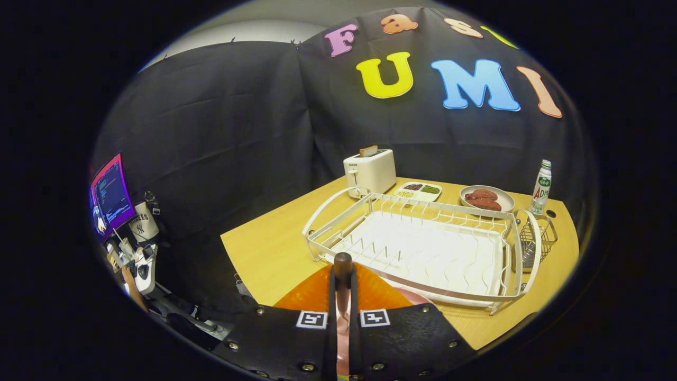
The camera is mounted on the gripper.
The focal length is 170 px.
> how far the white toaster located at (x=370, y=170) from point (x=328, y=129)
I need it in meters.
0.606 meters
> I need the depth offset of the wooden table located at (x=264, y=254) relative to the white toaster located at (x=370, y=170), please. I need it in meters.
-0.191 meters
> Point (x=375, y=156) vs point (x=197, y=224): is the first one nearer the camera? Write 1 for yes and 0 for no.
1
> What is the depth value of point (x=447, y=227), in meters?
0.359 meters
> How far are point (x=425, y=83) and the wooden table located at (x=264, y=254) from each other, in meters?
0.955 meters
